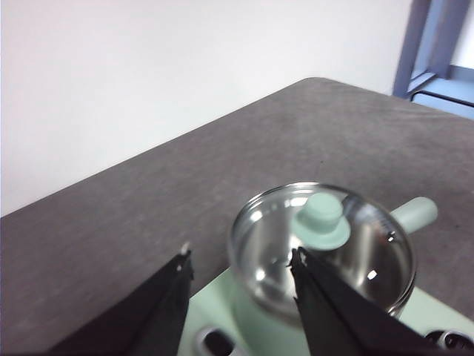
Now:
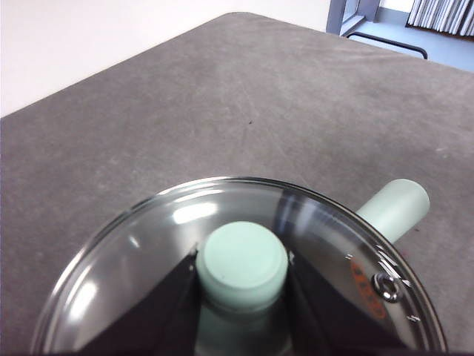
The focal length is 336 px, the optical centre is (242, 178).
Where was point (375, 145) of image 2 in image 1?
[421, 185]
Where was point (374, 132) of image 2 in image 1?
[421, 175]
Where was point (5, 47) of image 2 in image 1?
[161, 104]
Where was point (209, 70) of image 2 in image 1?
[290, 122]
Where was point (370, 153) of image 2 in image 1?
[415, 190]
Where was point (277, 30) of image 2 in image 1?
[346, 93]
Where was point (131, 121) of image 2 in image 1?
[235, 156]
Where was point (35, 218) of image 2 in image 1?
[179, 212]
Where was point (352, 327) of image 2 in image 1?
on the gripper
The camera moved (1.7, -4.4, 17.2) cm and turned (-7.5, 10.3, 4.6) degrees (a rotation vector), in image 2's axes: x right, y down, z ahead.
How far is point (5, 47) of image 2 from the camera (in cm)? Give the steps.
Match in image 1: (161, 104)
Lens distortion: small
With the camera's turn undone = (161, 104) rotated by (7.5, -10.3, -4.6) degrees = (80, 60)
Shift in x = 80 − 5 = 75 px
Pixels from centre = 80 − 242 = -162 px
Depth = (focal length × move right − pixels from centre × move ahead) / shift = (336 × 1.7 − (-162) × 17.2) / 75 = (571.2 − (-2786.4)) / 75 = 3357.6 / 75 = 44.8 cm
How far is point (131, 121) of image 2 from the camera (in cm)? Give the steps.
Match in image 1: (235, 156)
Lens distortion: small
With the camera's turn undone = (235, 156) rotated by (7.5, -10.3, -4.6) degrees = (169, 113)
Shift in x = 169 − 131 = 38 px
Pixels from centre = 169 − 242 = -73 px
Depth = (focal length × move right − pixels from centre × move ahead) / shift = (336 × 1.7 − (-73) × 17.2) / 38 = (571.2 − (-1255.6)) / 38 = 1826.8 / 38 = 48.1 cm
